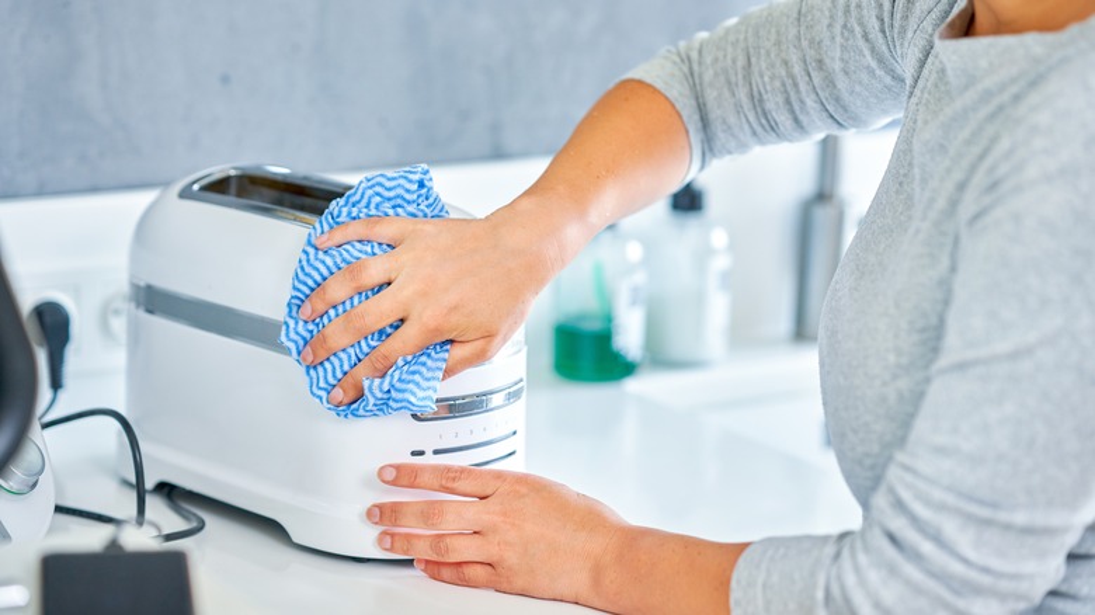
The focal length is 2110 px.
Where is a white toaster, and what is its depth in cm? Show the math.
Pixel: (254, 382)
Endpoints: (134, 236), (434, 497)
Span in the image = √((434 - 134)² + (497 - 236)²) = 398 px
Real span ≈ 29.4 cm
Depth = focal length × real span / span in the image = 2110 × 29.4 / 398 = 155.9 cm
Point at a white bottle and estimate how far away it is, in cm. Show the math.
Pixel: (689, 285)
Endpoints: (688, 362), (691, 184)
Span in the image = √((691 - 688)² + (362 - 184)²) = 178 px
Real span ≈ 17.6 cm
Depth = focal length × real span / span in the image = 2110 × 17.6 / 178 = 208.6 cm
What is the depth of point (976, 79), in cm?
134.1
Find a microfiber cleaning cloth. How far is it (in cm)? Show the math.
Pixel: (324, 263)
Endpoints: (361, 414), (369, 176)
Span in the image = √((369 - 361)² + (414 - 176)²) = 238 px
Real span ≈ 16.8 cm
Depth = focal length × real span / span in the image = 2110 × 16.8 / 238 = 148.9 cm
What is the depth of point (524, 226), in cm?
157.0
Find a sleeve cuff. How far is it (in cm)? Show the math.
Pixel: (678, 98)
Endpoints: (656, 56), (704, 166)
Span in the image = √((704 - 656)² + (166 - 56)²) = 120 px
Real span ≈ 9.8 cm
Depth = focal length × real span / span in the image = 2110 × 9.8 / 120 = 172.3 cm
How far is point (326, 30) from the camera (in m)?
1.901
